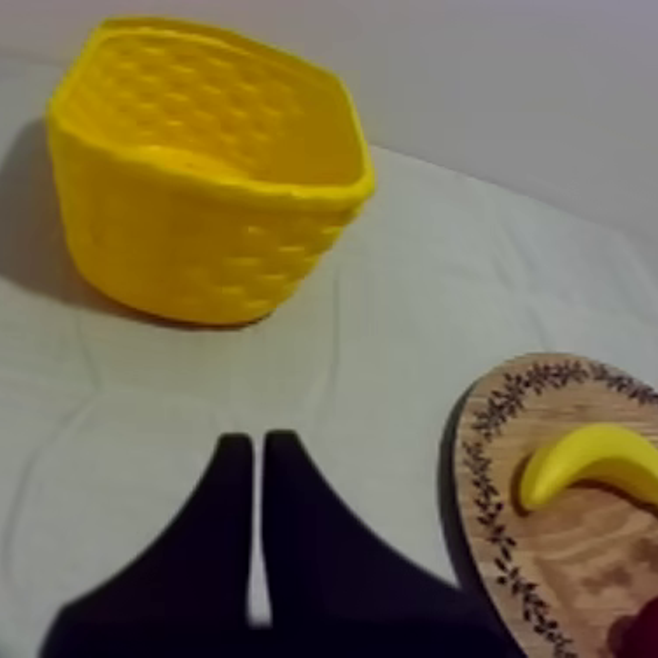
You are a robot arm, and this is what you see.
Which way the yellow basket at pixel [209, 147] moves to reach the banana, left or right in the image: right.
Looking at the image, the yellow basket at pixel [209, 147] is positioned relative to the banana in this vertical direction: up.
